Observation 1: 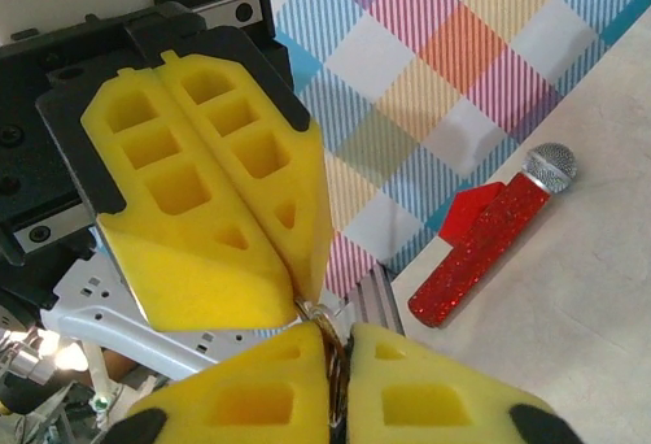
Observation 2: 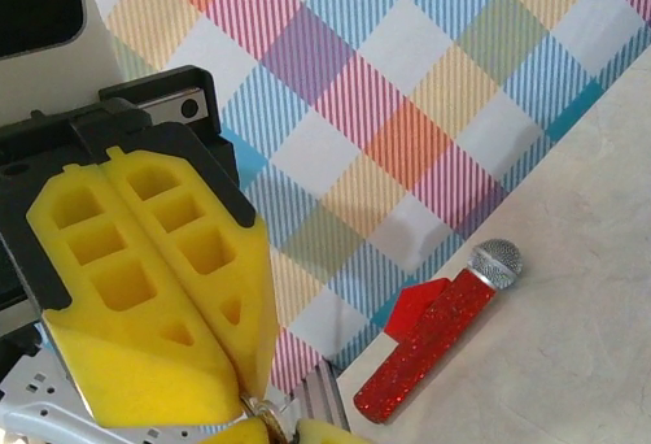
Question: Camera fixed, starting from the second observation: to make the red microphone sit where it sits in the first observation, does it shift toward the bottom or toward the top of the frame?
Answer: toward the top

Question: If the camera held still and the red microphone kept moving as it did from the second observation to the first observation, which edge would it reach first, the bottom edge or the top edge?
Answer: the top edge

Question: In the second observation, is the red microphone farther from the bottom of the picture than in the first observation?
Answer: no

